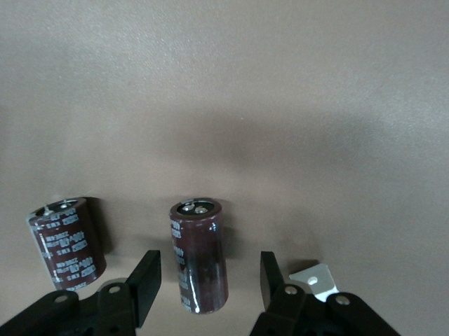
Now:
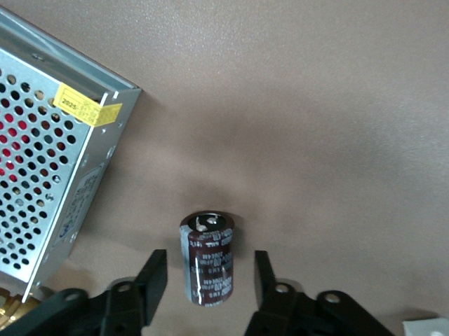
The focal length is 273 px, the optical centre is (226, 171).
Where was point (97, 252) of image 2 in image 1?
out of view
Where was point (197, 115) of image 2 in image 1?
[29, 107]
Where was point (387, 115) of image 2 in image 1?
[202, 74]
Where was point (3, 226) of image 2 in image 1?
out of view
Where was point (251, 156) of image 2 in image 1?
[91, 137]
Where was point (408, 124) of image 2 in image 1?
[224, 78]
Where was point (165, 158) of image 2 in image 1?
[12, 154]
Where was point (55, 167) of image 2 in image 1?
out of view
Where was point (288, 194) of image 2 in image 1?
[137, 167]
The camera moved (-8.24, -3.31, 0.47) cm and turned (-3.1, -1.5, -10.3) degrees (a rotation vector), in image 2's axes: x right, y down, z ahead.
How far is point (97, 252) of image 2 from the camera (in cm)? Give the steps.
Match in image 1: out of view, so can't triangulate
Estimated depth ~ 18.0 cm
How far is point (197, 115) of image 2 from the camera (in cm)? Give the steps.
Match in image 1: (29, 107)
Lens distortion: small
Without the rotation = (29, 107) rotated by (3.1, 1.5, 10.3) degrees = (52, 59)
Disparity in x = 52 - 197 = -145 px
Pixels from centre = 52 - 226 = -174 px
Depth = (focal length * move right - pixels from centre * move ahead) / disparity = (273 * (-8.24) - (-174) * 0.47) / (-145) = (-2249.52 - (-81.78)) / (-145) = -2167.74 / (-145) = 14.9 cm
